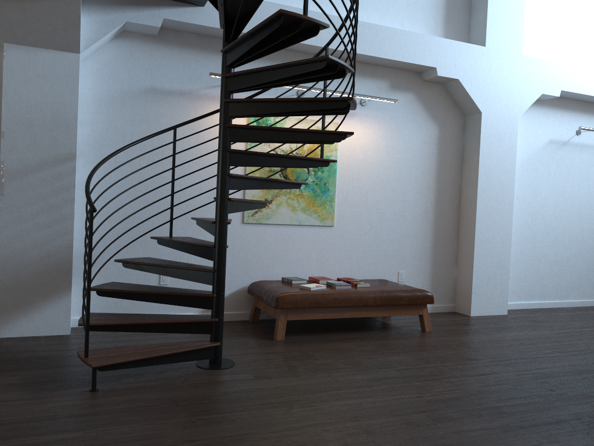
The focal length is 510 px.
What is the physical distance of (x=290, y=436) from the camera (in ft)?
9.18

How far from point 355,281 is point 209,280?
2.04 meters

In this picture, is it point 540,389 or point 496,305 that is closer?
point 540,389

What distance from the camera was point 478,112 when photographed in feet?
21.1

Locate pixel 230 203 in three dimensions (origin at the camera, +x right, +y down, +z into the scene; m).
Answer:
(-0.52, -0.15, 4.07)

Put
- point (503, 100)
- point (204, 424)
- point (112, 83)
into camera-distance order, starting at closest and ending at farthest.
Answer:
point (204, 424)
point (112, 83)
point (503, 100)

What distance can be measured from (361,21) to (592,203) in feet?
15.0

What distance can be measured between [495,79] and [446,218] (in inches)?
71.9

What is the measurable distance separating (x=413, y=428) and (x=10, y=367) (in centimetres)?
285

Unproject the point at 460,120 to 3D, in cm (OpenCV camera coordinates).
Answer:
(211, -132, 664)

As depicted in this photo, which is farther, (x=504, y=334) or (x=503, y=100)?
(x=503, y=100)

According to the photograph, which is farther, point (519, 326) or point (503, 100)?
point (503, 100)

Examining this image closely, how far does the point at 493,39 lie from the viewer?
6.41 m

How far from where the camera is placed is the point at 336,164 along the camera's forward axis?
5.97 metres

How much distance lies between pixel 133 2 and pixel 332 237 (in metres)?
3.19

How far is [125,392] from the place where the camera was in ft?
10.9

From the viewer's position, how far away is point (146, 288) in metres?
4.08

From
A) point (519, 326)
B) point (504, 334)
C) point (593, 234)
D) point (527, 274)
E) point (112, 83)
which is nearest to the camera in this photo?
point (112, 83)

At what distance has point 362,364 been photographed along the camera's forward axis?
4.19 meters

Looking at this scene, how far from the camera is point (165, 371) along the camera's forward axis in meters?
3.77

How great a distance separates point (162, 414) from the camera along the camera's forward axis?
3012 millimetres

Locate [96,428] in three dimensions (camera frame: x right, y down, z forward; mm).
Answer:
(-1086, 1111, 2779)

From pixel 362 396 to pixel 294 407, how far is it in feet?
1.70
